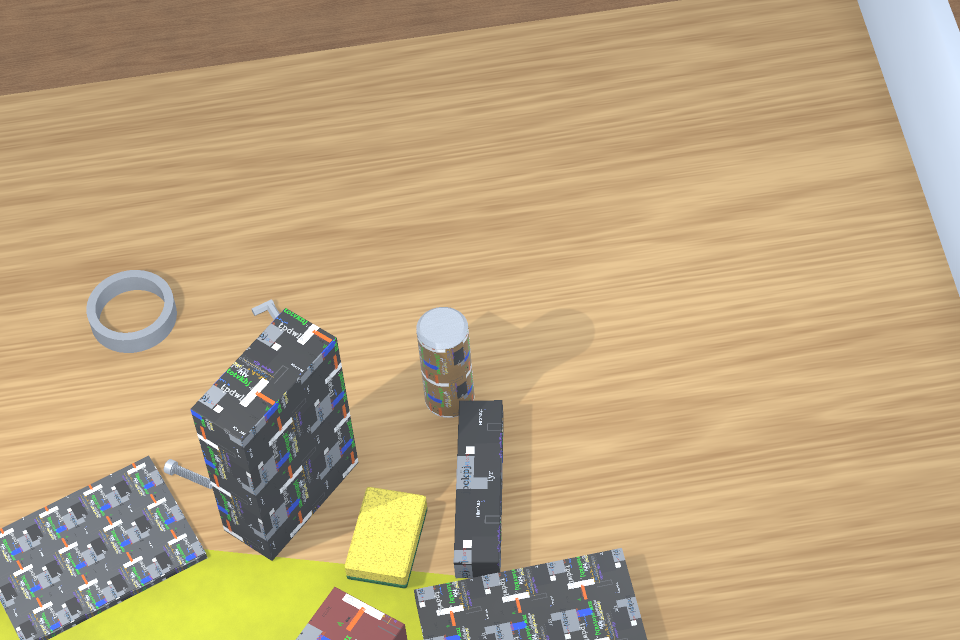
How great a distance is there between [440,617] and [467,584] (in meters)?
0.045

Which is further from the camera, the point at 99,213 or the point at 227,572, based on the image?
the point at 99,213

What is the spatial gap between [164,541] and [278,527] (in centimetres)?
12.6

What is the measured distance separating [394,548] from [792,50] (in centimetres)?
82.2

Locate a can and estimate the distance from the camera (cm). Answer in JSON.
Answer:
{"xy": [445, 360], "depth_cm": 222.7}

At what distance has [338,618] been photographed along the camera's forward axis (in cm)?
197.1

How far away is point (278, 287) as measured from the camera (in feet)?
7.973

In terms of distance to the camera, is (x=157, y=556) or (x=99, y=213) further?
(x=99, y=213)

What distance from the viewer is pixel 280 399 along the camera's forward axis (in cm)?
206.6

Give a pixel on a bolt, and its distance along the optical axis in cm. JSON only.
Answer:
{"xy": [186, 473], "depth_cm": 227.8}

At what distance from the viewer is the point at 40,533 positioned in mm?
2244

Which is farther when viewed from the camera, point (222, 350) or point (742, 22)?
point (742, 22)

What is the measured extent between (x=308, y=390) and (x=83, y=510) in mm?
314

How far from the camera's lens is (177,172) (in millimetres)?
2535

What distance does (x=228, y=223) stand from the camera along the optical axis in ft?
8.160

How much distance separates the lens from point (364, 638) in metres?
1.958

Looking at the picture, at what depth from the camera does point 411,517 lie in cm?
221.6

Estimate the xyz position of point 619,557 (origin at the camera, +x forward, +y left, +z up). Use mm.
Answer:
(2184, -139, -237)

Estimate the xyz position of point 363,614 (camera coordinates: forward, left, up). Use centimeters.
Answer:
(197.2, 10.5, -26.5)
